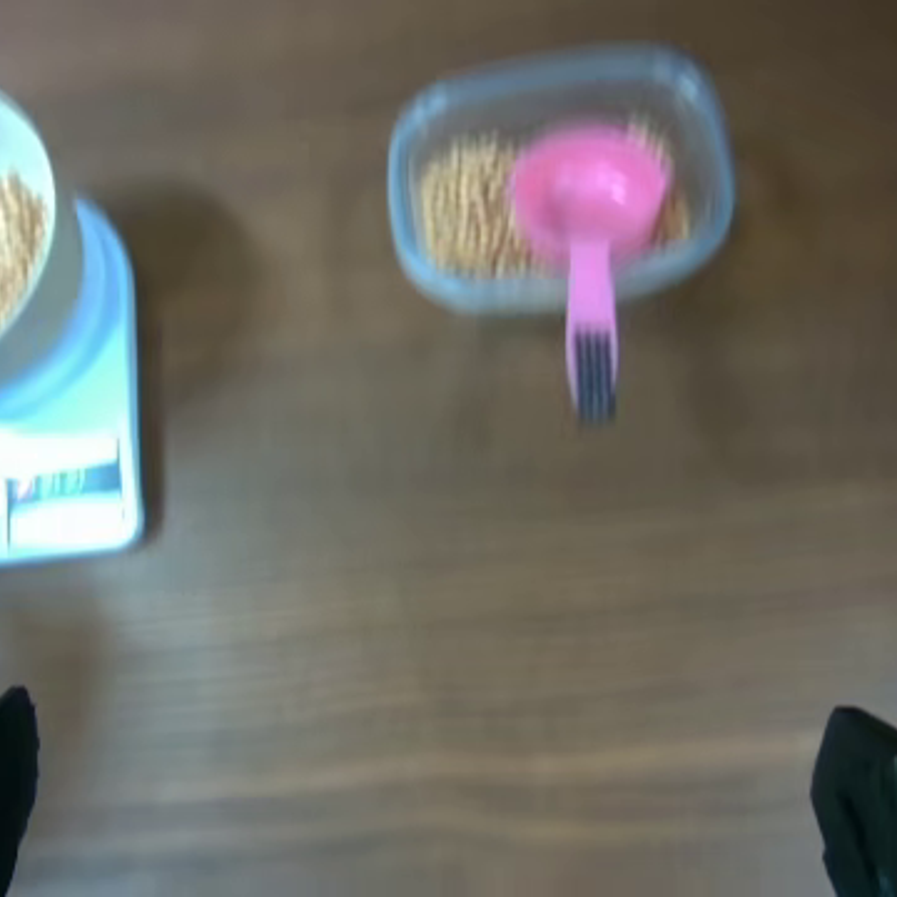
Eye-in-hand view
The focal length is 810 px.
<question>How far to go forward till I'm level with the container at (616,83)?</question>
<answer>about 36.8 centimetres</answer>
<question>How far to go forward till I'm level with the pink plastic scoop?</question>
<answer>about 36.0 centimetres</answer>
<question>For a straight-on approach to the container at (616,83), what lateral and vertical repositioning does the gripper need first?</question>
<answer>9.1 centimetres to the right and 7.0 centimetres up</answer>
